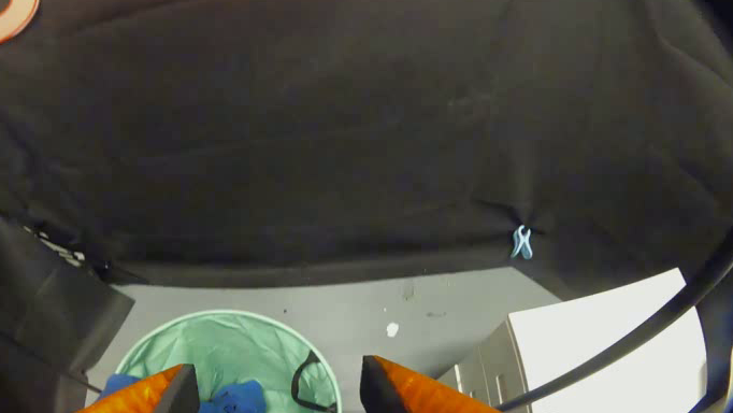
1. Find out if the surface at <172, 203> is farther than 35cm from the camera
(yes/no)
Yes
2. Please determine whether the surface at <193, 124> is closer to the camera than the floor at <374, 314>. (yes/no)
Yes
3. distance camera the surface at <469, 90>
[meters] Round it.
Looks like 0.77m.
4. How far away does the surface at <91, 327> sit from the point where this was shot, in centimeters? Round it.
I'd estimate 90cm.
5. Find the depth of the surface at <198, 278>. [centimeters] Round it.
Estimated at 112cm.
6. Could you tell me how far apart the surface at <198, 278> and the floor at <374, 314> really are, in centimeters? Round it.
About 66cm, straight-line.
